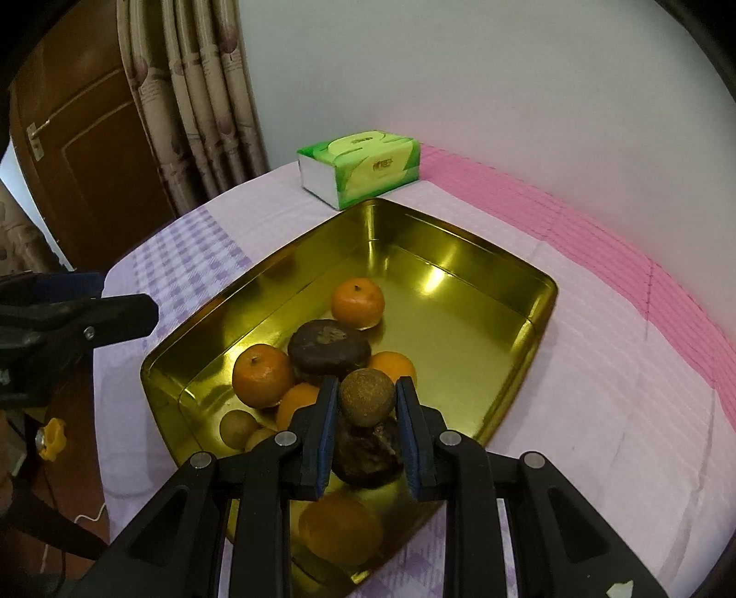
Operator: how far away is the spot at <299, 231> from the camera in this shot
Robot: Approximately 30.4 cm.
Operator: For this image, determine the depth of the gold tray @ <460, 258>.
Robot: Depth: 22.8 cm.
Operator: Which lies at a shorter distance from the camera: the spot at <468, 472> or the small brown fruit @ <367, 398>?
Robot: Going with the spot at <468, 472>.
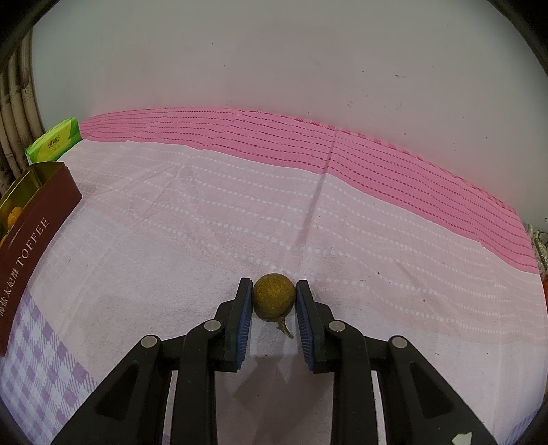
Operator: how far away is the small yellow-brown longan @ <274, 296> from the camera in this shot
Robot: Approximately 10.5 cm.
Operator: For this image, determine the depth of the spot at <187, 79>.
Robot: Depth: 30.6 cm.
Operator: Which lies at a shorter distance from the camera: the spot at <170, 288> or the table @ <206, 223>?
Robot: Going with the spot at <170, 288>.
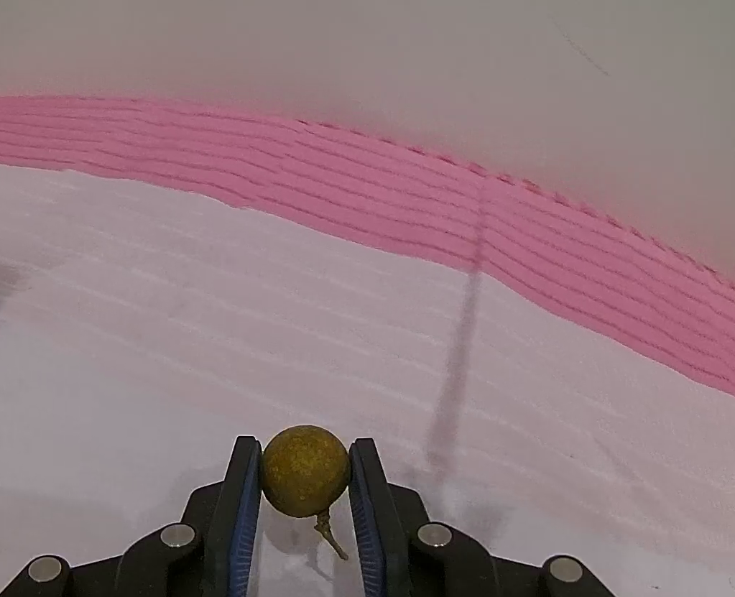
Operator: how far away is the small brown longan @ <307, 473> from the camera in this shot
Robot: Approximately 10.5 cm.
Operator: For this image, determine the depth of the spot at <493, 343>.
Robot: Depth: 23.3 cm.
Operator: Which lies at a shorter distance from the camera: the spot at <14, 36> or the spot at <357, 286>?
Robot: Going with the spot at <357, 286>.
